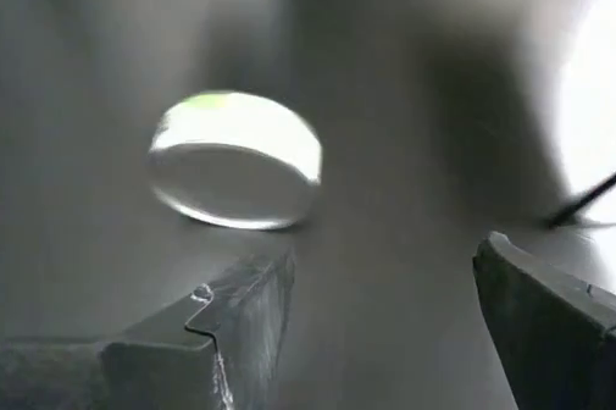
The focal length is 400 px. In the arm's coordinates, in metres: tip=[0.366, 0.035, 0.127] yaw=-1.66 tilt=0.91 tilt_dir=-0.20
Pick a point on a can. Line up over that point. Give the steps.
Can: pixel (236, 160)
Spot straight below the gripper: (340, 341)
Offset right in the image ≈ -0.058 m
Offset up in the image ≈ 0.065 m
Image right, in the arm's axes = (cos(yaw), sin(yaw)) = (cos(-1.66), sin(-1.66)) = (-0.089, -0.996)
Image up, in the arm's axes = (-sin(yaw), cos(yaw)) = (0.996, -0.089)
Move = offset right * image right + offset up * image up = -0.058 * (-0.089, -0.996) + 0.065 * (0.996, -0.089) = (0.070, 0.052) m
Goal = tip + move = (0.366, 0.035) + (0.070, 0.052) = (0.436, 0.087) m
Distance to move = sqrt(0.070^2 + 0.052^2) = 0.087 m
Already lined up (within 0.02 m)? 0.087 >= 0.02, so no
